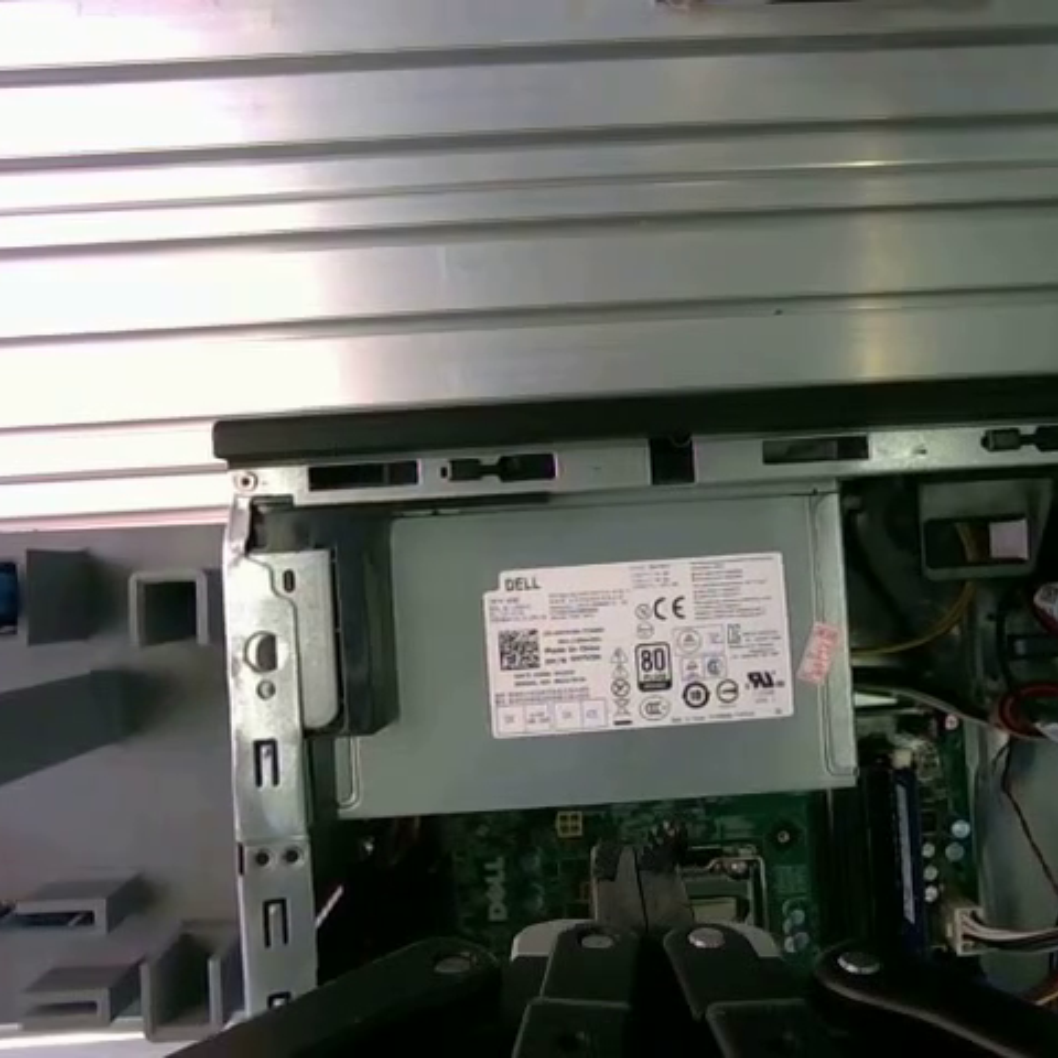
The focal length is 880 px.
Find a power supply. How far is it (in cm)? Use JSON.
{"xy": [607, 664], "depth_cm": 22.3}
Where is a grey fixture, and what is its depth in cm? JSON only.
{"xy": [12, 730], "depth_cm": 29.0}
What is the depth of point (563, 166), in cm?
38.4
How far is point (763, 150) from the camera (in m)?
0.387
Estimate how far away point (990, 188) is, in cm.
38.8
